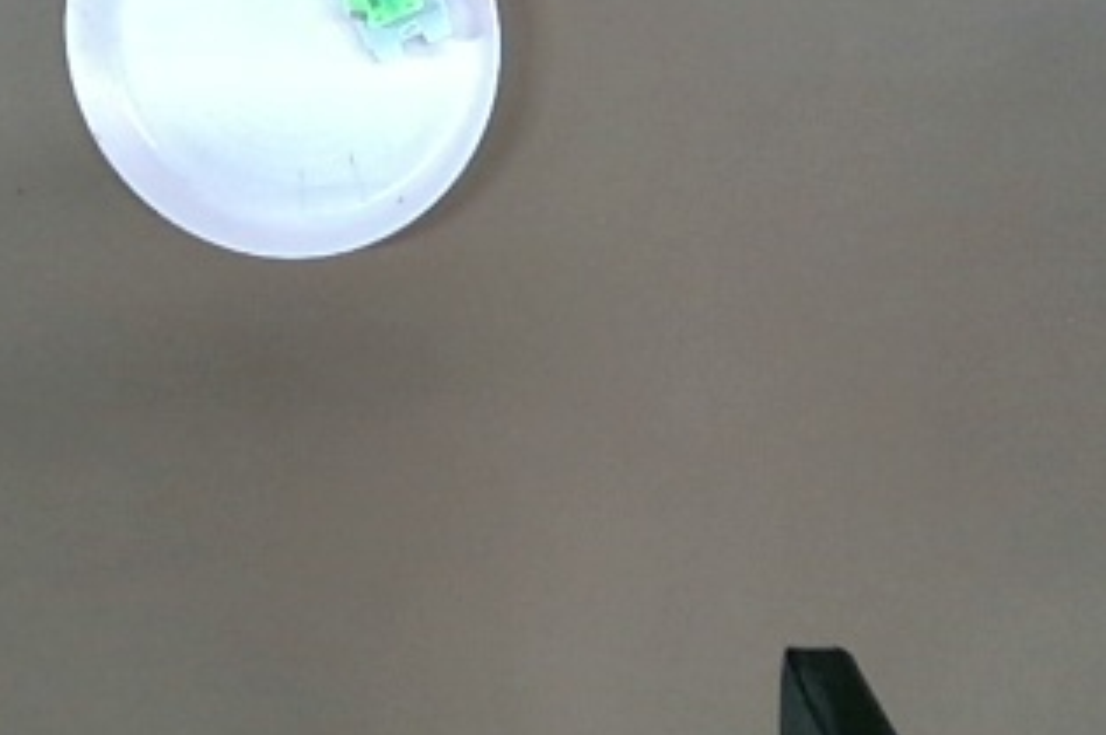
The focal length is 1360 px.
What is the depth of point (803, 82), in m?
0.56
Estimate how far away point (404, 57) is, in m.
0.57
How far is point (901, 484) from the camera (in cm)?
58.9
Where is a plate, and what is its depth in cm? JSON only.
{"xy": [236, 99], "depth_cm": 58.6}
